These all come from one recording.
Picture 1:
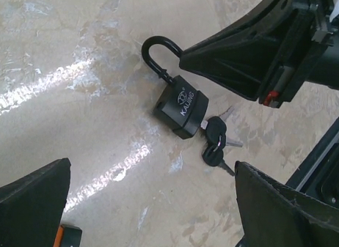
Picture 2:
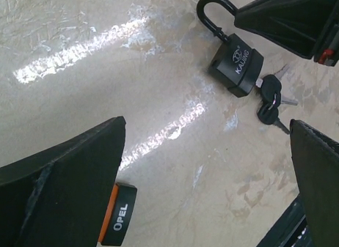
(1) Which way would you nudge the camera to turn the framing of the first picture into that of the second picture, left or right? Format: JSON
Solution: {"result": "left"}
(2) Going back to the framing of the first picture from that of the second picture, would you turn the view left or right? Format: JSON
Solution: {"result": "right"}
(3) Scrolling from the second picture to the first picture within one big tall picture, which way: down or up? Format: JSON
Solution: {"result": "up"}
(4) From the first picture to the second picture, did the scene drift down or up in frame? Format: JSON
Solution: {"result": "up"}
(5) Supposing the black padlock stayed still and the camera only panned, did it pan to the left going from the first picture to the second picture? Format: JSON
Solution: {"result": "yes"}
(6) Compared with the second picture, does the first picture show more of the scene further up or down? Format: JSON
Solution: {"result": "up"}
